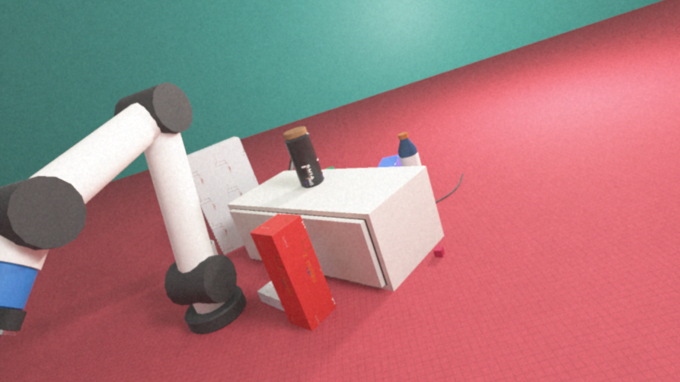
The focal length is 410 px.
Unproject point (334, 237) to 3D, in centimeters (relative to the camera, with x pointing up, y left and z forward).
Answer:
(-9.3, 1.1, 82.6)

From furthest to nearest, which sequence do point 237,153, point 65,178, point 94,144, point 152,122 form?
1. point 237,153
2. point 152,122
3. point 94,144
4. point 65,178

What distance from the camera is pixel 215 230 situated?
1.210m

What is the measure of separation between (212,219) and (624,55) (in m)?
1.962

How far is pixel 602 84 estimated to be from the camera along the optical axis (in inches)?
63.21

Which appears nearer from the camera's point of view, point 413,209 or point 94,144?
point 94,144

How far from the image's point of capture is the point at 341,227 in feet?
2.611

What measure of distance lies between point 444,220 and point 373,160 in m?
0.683

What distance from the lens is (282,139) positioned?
8.903ft

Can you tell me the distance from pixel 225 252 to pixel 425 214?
2.143 ft

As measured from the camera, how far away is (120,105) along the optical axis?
83.0 centimetres

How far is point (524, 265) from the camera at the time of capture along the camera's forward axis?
748 millimetres

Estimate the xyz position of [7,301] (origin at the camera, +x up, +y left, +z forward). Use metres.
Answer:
(-0.144, 0.433, 0.531)

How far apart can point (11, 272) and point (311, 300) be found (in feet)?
1.483

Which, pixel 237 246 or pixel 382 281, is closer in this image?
pixel 382 281

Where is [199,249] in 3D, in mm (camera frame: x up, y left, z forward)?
(-123, 298, 861)

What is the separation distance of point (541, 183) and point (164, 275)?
1095 mm

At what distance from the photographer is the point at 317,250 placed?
88.9cm

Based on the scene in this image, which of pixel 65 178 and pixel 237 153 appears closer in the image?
pixel 65 178

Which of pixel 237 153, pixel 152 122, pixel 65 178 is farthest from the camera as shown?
pixel 237 153

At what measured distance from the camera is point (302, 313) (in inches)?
29.88

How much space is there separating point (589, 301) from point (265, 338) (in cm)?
56.5

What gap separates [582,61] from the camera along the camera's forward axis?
205.8 centimetres
